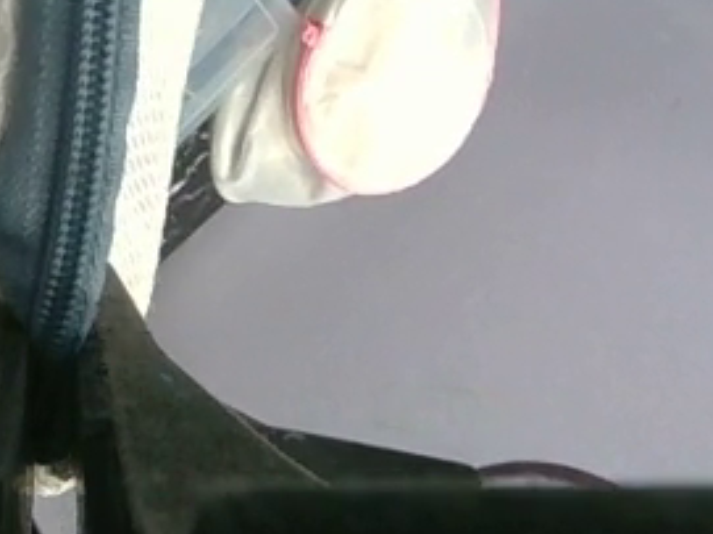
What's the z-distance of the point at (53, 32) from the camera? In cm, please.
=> 9.7 centimetres, roughly.
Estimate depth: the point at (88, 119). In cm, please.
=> Its depth is about 9.9 centimetres.
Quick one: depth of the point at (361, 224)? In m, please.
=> That's 0.861 metres.
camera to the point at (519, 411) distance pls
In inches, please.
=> Around 32.2 inches.
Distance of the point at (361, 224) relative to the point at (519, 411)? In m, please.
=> Best guess: 0.167 metres.
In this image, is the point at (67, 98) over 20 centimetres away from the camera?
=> No.
